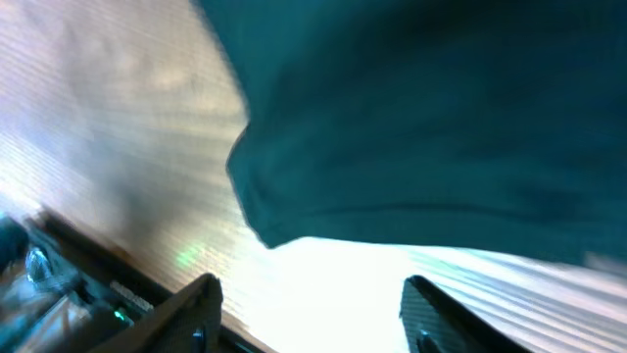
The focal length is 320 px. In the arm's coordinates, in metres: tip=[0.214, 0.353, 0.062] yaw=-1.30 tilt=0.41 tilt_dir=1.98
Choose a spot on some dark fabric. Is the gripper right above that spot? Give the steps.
Dark fabric: at (434, 135)
Where the gripper would land: (367, 190)
Gap right in the picture: about 0.024 m
Gap up in the picture: about 0.031 m
Picture right, in the arm's axes = (cos(yaw), sin(yaw)) = (cos(-1.30), sin(-1.30)) = (0.267, -0.964)
Picture up, in the arm's axes = (-sin(yaw), cos(yaw)) = (0.964, 0.267)
Move = gap right * picture right + gap up * picture up = 0.024 * (0.267, -0.964) + 0.031 * (0.964, 0.267) = (0.036, -0.015) m
Goal = tip + move = (0.214, 0.353) + (0.036, -0.015) = (0.250, 0.338) m
Length of the move = sqrt(0.036^2 + (-0.015)^2) = 0.039 m
Lined up (within 0.02 m)? 0.039 >= 0.02, so no
